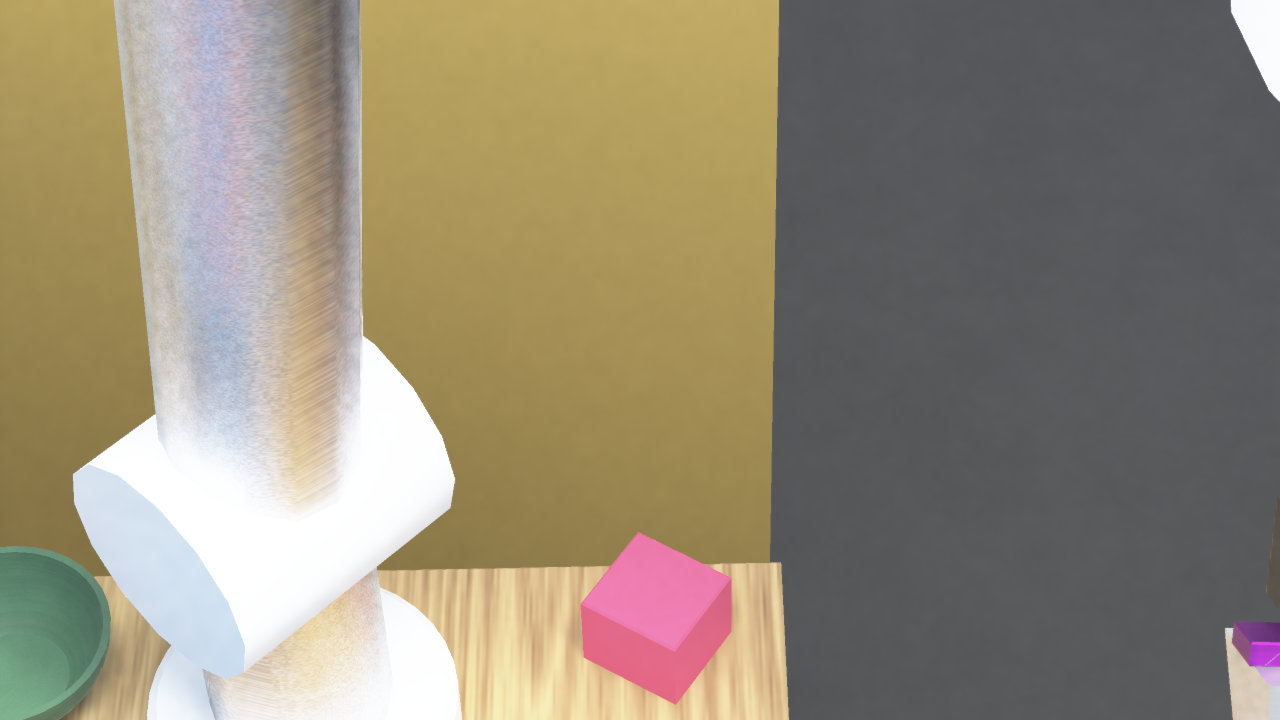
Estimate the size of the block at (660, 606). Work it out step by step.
Actual size: about 5.4 cm
Edges: (624, 678), (687, 556)
Size in the image = sqrt((687 - 624)^2 + (678 - 556)^2) = 137 px
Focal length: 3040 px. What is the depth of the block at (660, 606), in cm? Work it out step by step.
Distance from the camera = focal length * actual size / size in the image = 3040 * 5.4 / 137 = 119.8 cm
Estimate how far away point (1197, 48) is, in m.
2.681
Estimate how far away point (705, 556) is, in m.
1.714
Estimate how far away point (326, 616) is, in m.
1.069
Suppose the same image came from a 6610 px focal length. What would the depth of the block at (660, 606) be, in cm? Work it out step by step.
Distance from the camera = focal length * actual size / size in the image = 6610 * 5.4 / 137 = 260.5 cm
